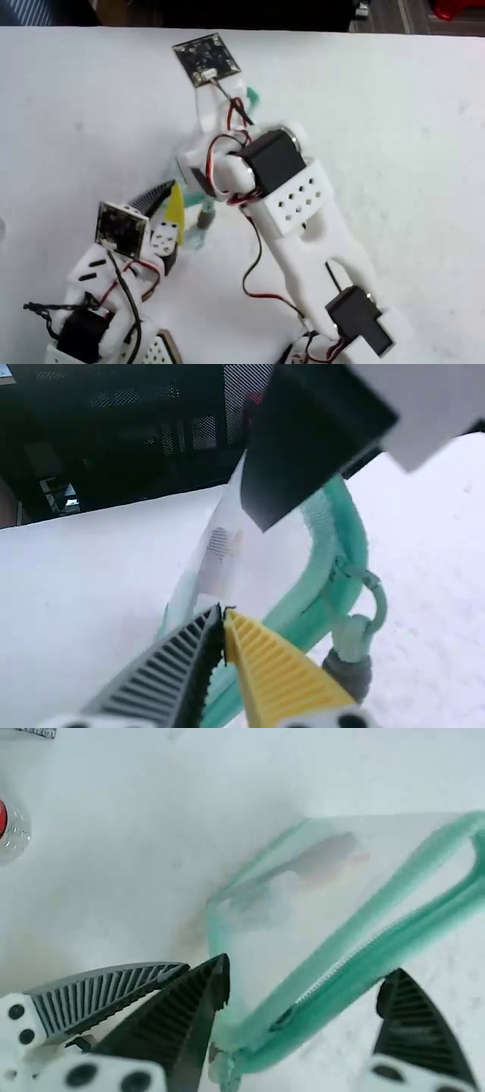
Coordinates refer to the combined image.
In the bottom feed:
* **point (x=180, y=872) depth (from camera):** 32 centimetres
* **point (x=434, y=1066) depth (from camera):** 8 centimetres
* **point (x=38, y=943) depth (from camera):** 32 centimetres
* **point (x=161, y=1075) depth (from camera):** 7 centimetres
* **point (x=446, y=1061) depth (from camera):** 8 centimetres
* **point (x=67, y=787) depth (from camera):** 34 centimetres
